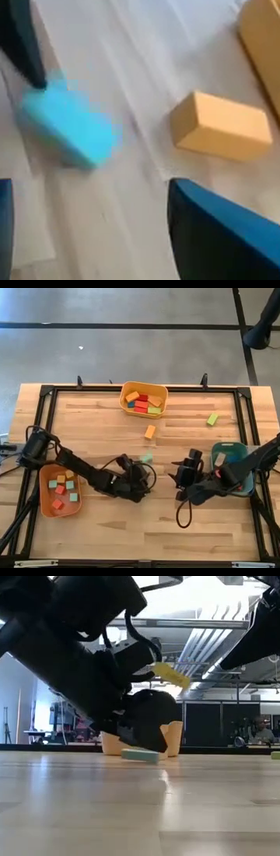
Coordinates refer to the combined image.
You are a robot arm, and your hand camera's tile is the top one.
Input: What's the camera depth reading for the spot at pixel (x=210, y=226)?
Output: About 86 millimetres.
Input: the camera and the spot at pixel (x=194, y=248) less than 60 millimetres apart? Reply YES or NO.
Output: NO
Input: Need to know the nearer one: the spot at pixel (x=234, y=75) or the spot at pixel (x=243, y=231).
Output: The spot at pixel (x=243, y=231) is closer to the camera.
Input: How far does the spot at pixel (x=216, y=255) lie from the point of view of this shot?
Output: About 85 millimetres.
